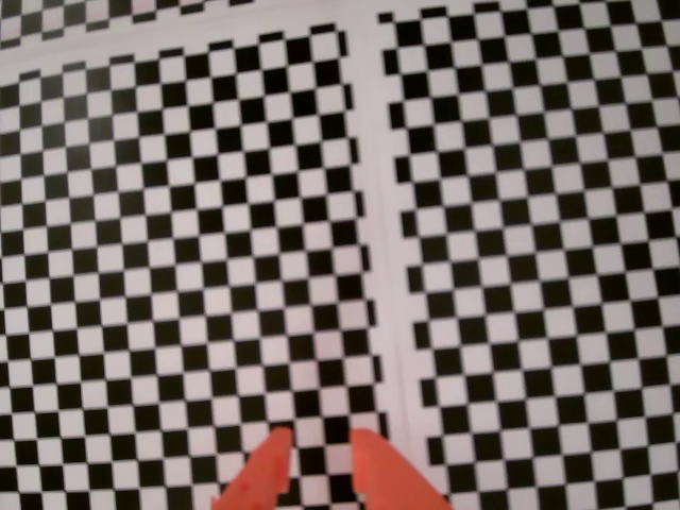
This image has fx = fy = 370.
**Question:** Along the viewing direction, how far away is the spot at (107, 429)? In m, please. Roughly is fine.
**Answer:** 0.09m

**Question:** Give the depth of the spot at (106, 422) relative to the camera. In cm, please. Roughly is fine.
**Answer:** 9cm

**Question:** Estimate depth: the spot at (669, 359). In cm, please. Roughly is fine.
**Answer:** 8cm

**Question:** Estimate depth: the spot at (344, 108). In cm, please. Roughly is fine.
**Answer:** 9cm

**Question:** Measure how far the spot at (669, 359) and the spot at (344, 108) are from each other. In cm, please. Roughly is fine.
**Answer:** 10cm

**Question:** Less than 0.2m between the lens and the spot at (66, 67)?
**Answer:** yes

